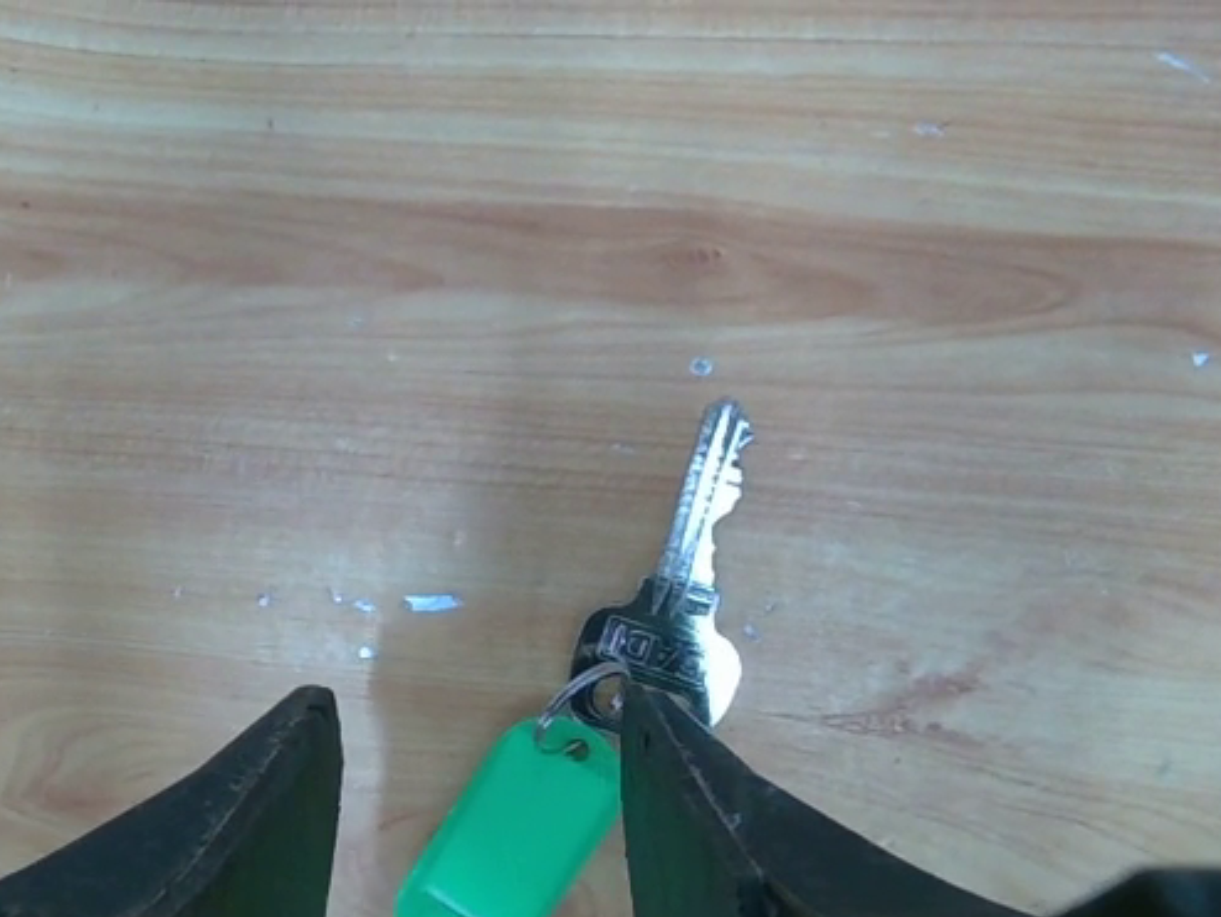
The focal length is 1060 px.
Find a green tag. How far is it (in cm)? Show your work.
Position in the image: (540, 804)
Edges: (450, 811), (567, 889)
Span in pixels = √((567 - 450)² + (889 - 811)²) = 141 px
Actual span ≈ 2.2 cm
Distance = focal length × actual span / span in pixels = 1060 × 2.2 / 141 = 16.5 cm
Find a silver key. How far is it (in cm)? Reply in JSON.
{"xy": [656, 631], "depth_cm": 16.0}
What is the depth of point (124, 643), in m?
0.17
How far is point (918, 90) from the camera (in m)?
0.15
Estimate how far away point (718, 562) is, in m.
0.16
